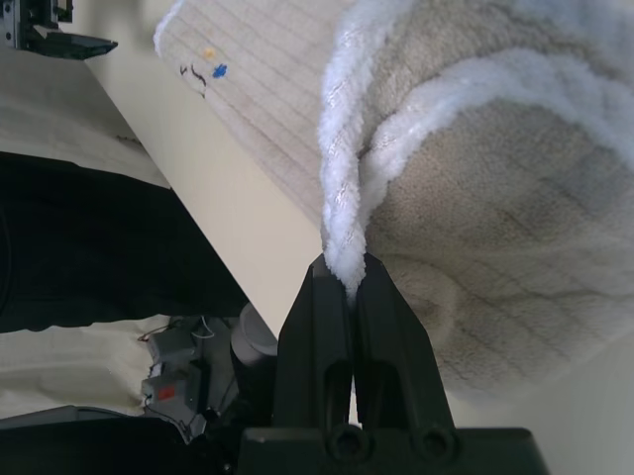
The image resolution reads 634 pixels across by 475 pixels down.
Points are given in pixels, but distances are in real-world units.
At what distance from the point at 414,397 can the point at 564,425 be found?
0.13 m

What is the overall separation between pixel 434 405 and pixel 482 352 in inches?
3.84

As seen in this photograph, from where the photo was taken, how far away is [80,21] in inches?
22.04

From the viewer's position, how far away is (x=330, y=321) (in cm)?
9.1

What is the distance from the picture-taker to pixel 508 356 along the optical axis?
0.15 meters

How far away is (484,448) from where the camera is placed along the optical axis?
2.42 inches

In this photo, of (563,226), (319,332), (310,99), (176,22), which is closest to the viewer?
(319,332)

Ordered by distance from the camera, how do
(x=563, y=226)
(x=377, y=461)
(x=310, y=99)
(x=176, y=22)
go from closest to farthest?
(x=377, y=461), (x=563, y=226), (x=310, y=99), (x=176, y=22)

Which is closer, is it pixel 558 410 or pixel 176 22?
pixel 558 410

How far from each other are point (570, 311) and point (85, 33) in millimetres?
667

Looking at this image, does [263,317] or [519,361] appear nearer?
[519,361]

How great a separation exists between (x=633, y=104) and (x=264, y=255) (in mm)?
221

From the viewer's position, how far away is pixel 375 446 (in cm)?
6.2

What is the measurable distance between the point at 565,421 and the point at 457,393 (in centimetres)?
4.5

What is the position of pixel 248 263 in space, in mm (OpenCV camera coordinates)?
(-49, 21, 306)

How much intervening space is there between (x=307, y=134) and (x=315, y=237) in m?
0.07

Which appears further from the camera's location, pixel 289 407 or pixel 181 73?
pixel 181 73

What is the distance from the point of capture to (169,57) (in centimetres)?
33.1

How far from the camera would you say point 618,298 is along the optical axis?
5.40 inches

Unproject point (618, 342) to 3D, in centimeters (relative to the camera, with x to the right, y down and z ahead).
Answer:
(11.8, 4.1, 14.8)

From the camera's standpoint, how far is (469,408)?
17.0 cm

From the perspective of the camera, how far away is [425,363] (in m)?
0.08

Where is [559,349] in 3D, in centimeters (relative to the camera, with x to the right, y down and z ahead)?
(9.7, 4.4, 15.2)
